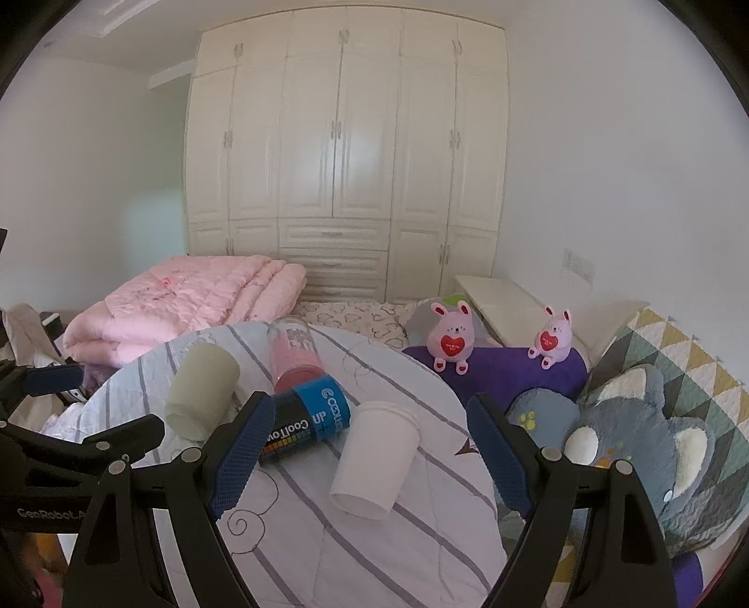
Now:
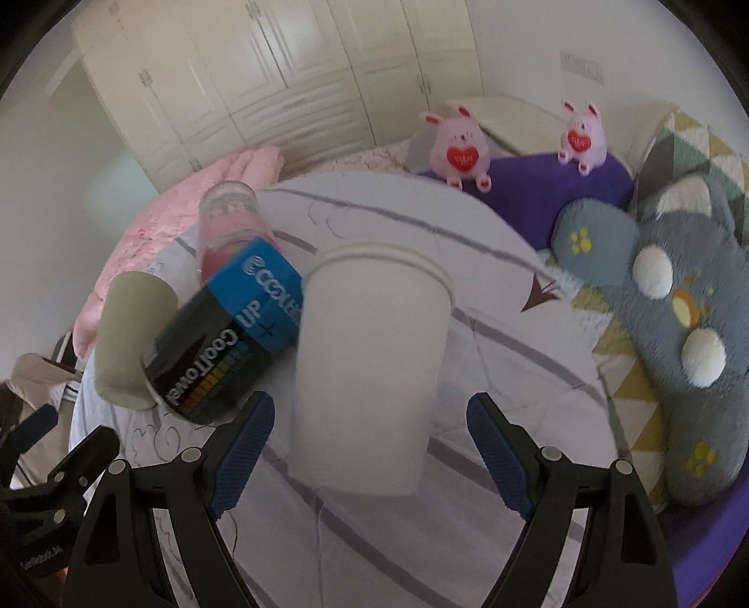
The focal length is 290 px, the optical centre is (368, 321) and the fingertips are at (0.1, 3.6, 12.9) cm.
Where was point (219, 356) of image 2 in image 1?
[294, 432]
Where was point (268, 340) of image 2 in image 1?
[321, 433]
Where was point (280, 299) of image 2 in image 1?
[336, 415]
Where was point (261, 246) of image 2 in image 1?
[331, 383]
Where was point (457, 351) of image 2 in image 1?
[416, 467]
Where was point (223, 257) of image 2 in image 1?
[299, 376]
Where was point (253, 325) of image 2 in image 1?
[318, 423]
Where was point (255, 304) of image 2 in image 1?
[323, 413]
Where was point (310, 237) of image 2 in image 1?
[341, 381]
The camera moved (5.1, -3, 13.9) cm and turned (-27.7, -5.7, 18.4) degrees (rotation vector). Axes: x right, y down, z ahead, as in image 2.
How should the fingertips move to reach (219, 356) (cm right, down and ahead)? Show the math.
In image 1: (294, 432)
Lens distortion: too large to triangulate
Depth by eye ≈ 13.5 cm
Right of the camera ≈ -7.7 cm
Down from the camera ≈ 1.8 cm
Offset = (right, down, depth) - fingertips = (-7.7, 1.8, 13.5) - (0.1, 3.6, 12.9) = (-7.8, -1.8, 0.6) cm
Would closing now pinch that exact spot? no
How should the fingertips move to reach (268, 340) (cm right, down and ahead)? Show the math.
In image 1: (321, 433)
Lens distortion: small
Without the rotation = (321, 433) rotated by (27.7, 5.7, -18.4) degrees = (366, 293)
Disparity in x = 366 - 268 = 98 px
Pixels from centre = 366 - 368 = -2 px
Depth = (focal length · move right - pixels from centre · move ahead) / disparity = (290 · 5.1 - (-2) · 13.9) / 98 = (1479 - (-27.8)) / 98 = 1506.8 / 98 = 15.4 cm
Right of the camera ≈ -5.5 cm
Down from the camera ≈ 1.1 cm
Offset = (right, down, depth) - fingertips = (-5.5, 1.1, 15.4) - (0.1, 3.6, 12.9) = (-5.6, -2.5, 2.5) cm
Would closing now pinch that exact spot? no
